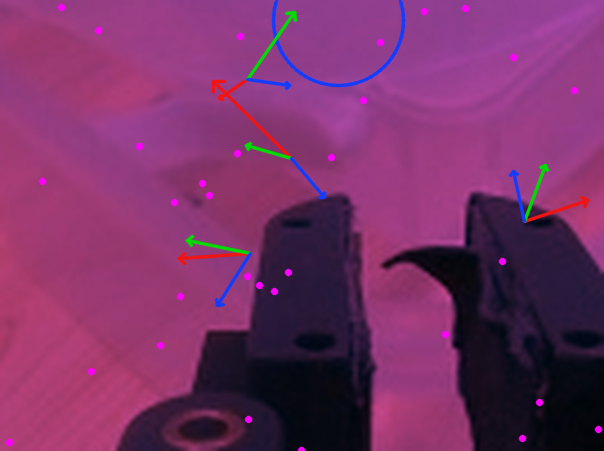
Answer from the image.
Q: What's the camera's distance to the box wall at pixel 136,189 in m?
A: 0.170 metres
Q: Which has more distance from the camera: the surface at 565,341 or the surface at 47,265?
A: the surface at 47,265
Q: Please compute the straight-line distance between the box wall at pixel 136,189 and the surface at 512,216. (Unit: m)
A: 0.078 metres
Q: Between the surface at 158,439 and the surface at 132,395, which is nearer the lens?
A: the surface at 158,439
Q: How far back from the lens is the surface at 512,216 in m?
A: 0.112 metres
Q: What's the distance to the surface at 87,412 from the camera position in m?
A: 0.244 metres
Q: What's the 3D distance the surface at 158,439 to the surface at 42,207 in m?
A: 0.171 metres
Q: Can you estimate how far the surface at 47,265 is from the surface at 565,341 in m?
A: 0.197 metres
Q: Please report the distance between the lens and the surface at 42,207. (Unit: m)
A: 0.238 metres
